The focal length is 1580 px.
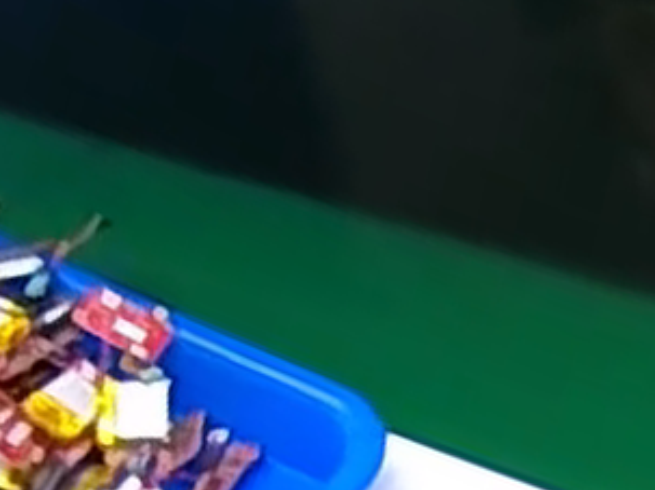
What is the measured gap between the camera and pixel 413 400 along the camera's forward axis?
93.2 centimetres

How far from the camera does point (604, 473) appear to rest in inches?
35.18

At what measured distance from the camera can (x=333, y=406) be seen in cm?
46.4

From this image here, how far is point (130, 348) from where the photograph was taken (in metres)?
0.506
